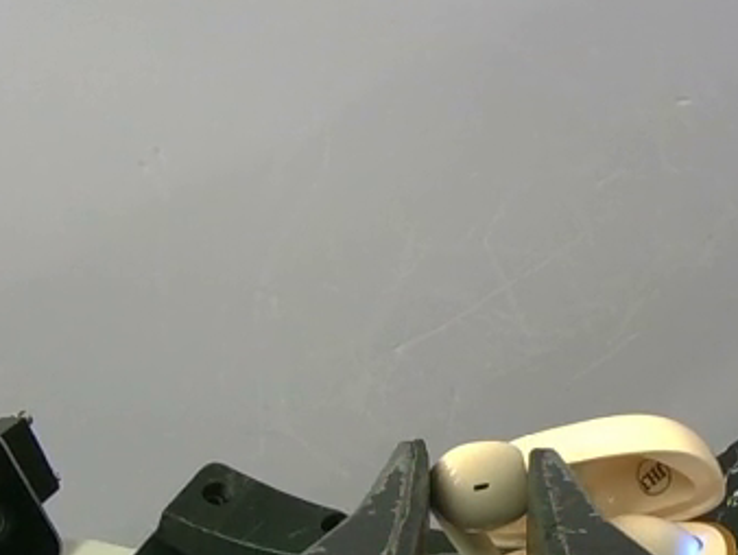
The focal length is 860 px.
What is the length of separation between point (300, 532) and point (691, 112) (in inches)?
23.00

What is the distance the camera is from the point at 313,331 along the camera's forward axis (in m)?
0.620

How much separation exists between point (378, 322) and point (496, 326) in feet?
0.313

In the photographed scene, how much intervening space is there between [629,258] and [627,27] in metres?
0.179

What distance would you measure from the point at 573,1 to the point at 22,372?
45.9cm

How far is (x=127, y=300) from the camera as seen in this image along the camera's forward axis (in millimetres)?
585

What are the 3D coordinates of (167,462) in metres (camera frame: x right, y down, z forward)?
(-0.138, 0.128, 0.607)

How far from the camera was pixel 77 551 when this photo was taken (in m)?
0.228

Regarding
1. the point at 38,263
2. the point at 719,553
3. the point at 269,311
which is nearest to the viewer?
the point at 719,553

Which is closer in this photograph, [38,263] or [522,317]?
[38,263]

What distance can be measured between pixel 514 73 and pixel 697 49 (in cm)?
16.4

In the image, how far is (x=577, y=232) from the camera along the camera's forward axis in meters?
0.667

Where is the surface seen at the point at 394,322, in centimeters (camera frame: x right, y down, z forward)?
(1.9, 3.4, 63.6)

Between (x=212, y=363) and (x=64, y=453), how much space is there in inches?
4.38

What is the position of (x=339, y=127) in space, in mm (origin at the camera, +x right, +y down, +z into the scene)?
(-18, -101, 604)

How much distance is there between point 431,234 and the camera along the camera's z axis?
0.634 meters

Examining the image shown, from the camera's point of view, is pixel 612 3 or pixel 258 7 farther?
pixel 612 3

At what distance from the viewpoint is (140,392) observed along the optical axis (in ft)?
1.953

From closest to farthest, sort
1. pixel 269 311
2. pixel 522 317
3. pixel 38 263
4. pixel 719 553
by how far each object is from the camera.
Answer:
1. pixel 719 553
2. pixel 38 263
3. pixel 269 311
4. pixel 522 317

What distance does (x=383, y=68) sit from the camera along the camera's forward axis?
1.987 ft

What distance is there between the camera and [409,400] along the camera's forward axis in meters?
0.649

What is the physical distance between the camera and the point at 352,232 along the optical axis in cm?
61.7

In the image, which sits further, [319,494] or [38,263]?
[319,494]
